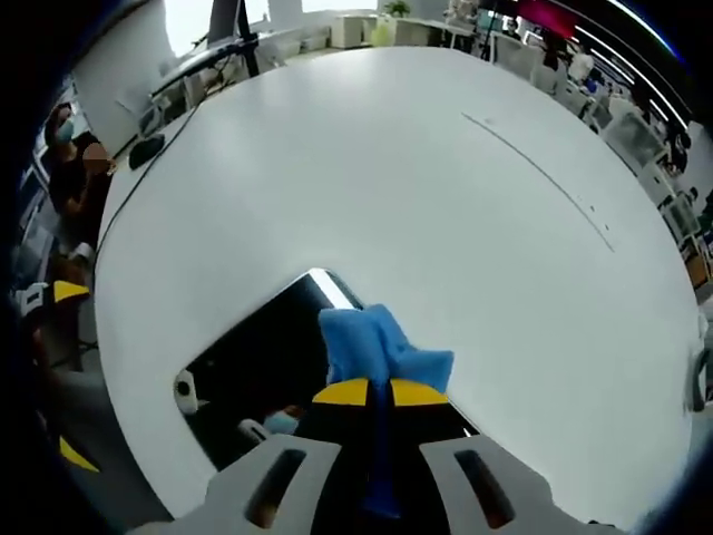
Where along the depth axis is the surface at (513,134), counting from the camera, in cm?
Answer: 26.1 centimeters.
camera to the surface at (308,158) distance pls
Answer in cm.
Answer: 21.2 centimeters.
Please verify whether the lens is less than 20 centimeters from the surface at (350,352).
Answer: Yes.
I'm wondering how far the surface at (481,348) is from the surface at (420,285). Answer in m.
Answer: 0.062 meters.
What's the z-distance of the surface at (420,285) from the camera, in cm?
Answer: 15.9 centimeters.
